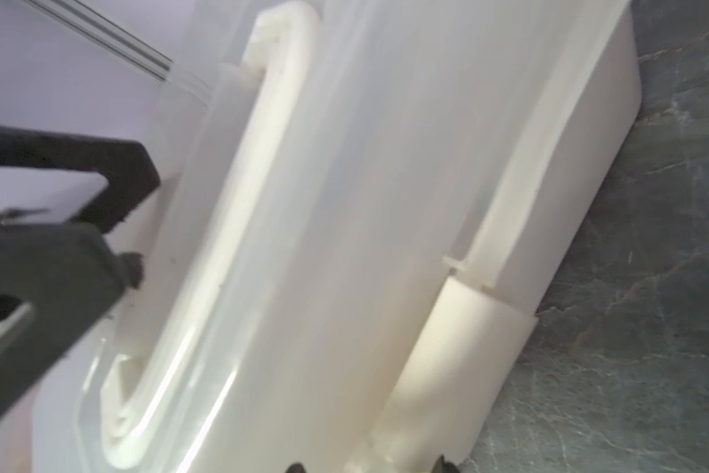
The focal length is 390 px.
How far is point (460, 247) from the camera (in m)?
0.101
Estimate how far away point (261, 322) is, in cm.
8.2
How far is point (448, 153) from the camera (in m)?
0.090
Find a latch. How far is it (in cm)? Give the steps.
Location: (459, 363)
Endpoints: (407, 472), (492, 298)
Size in pixels = √((492 - 407)² + (472 - 298)²) = 194 px
Physical size ≈ 4.8 cm
Depth = focal length · physical size / size in pixels = 390 · 4.8 / 194 = 9.6 cm
